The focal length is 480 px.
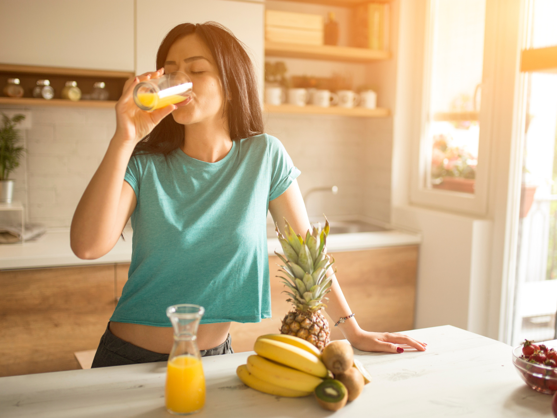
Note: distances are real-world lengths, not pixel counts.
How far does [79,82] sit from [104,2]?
512 millimetres

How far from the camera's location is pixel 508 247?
7.80 feet

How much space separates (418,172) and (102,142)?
74.9 inches

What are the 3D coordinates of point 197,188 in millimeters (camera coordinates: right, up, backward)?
(-211, 53, -1256)

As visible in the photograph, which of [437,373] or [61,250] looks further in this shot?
[61,250]

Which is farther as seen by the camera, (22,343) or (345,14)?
(345,14)

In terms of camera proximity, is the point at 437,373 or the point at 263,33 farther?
the point at 263,33

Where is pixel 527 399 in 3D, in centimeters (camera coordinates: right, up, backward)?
(49, -38, -95)

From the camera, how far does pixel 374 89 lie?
312 cm

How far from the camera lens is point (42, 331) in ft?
7.11

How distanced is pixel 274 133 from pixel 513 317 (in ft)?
5.70

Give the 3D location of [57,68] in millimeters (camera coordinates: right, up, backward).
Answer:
(-1085, 687, -2354)

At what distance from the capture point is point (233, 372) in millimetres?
1040

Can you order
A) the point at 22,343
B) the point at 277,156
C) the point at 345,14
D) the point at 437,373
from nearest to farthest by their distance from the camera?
the point at 437,373 < the point at 277,156 < the point at 22,343 < the point at 345,14

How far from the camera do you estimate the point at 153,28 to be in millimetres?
2449

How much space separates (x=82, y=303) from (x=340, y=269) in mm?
1306

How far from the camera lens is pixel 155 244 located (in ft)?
3.90

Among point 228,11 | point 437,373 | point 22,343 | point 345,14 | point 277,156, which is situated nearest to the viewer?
point 437,373

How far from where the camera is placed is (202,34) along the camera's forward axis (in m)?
1.26

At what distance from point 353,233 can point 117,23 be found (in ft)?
5.70

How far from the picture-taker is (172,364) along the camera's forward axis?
83 centimetres

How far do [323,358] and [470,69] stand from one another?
216 cm

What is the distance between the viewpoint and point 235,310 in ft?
4.01
